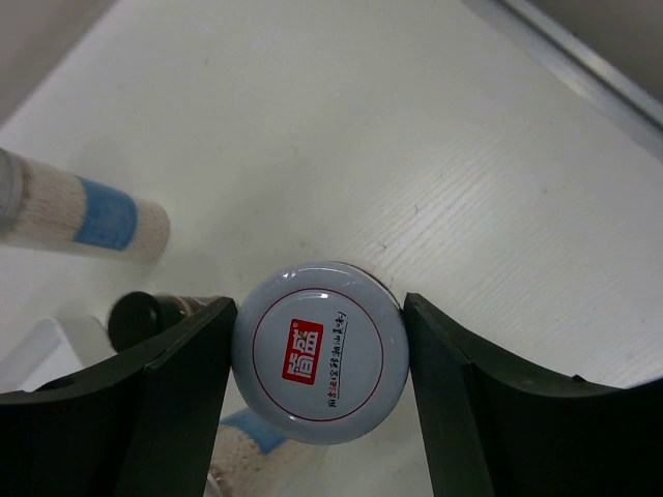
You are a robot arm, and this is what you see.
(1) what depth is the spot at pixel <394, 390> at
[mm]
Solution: 128 millimetres
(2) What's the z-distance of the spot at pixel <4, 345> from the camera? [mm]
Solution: 402 millimetres
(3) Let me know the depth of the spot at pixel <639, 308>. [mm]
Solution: 264 millimetres
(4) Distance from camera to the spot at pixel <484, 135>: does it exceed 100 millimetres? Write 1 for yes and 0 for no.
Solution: 1
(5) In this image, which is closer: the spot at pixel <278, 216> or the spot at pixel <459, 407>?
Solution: The spot at pixel <459, 407>
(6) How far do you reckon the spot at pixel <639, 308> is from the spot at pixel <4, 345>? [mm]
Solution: 549 millimetres
